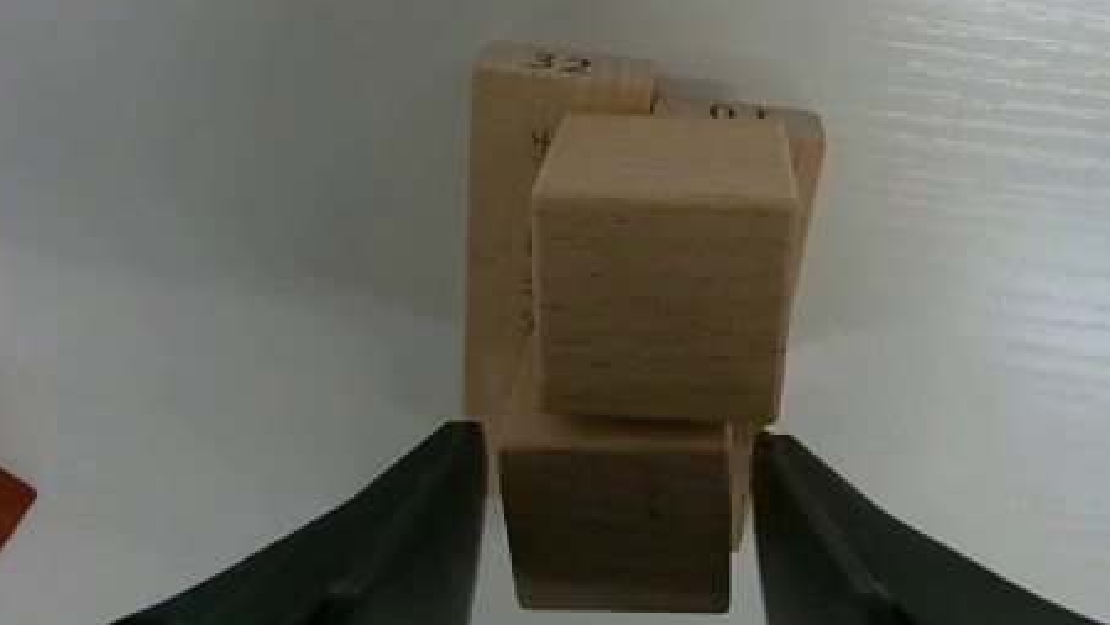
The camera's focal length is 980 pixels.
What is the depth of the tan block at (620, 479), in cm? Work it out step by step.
True size ≈ 2.9 cm
Endpoints: (500, 479), (728, 479)
Size in the image = 728 - 500 = 228 px
Distance = focal length * true size / size in the image = 980 * 2.9 / 228 = 12.5 cm
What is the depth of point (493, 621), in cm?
20.0
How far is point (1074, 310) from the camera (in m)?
0.155
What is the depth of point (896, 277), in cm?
15.5
